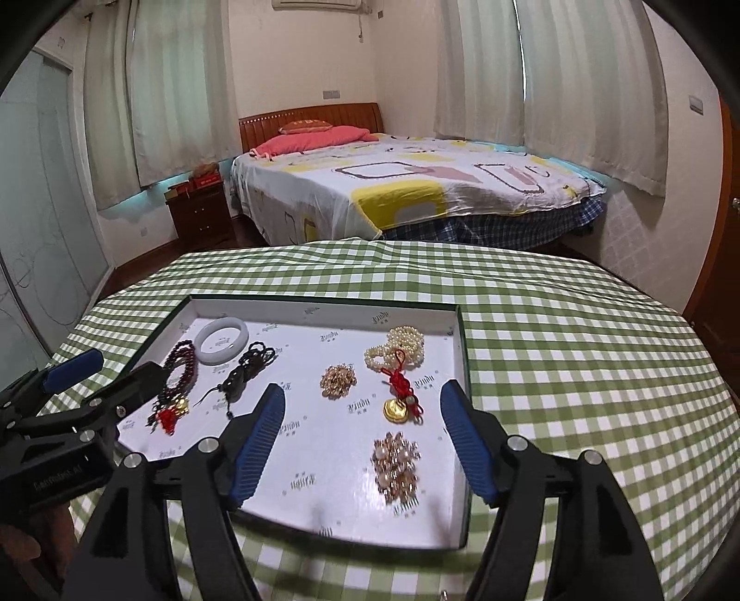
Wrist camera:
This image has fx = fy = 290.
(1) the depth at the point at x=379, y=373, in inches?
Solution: 9.6 in, roughly.
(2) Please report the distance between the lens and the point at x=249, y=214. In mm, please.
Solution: That's 1666 mm.
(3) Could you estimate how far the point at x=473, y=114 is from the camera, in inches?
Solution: About 54.7 in from the camera.
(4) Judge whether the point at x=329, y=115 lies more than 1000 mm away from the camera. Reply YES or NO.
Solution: YES.
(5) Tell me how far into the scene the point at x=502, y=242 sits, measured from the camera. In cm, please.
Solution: Roughly 73.8 cm.
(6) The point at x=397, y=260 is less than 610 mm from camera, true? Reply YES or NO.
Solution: YES.
